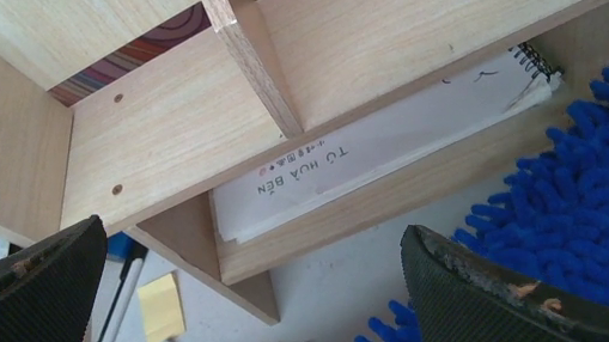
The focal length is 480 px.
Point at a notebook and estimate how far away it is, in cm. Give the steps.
Position in the image: (505, 85)
Edge pixels: (217, 220), (548, 64)
Size in pixels = √((548 − 217)² + (220 − 64)²) = 366 px
Physical size ≈ 28.9 cm
Depth = focal length × physical size ÷ size in pixels = 480 × 28.9 ÷ 366 = 37.9 cm
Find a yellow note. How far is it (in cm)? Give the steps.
Position in the image: (159, 297)
Edge pixels: (155, 279), (166, 338)
Size in pixels = √((166 − 155)² + (338 − 279)²) = 60 px
Physical size ≈ 7.5 cm
Depth = focal length × physical size ÷ size in pixels = 480 × 7.5 ÷ 60 = 60.0 cm
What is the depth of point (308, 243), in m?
0.383
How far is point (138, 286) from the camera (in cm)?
60.2
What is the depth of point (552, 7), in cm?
24.6
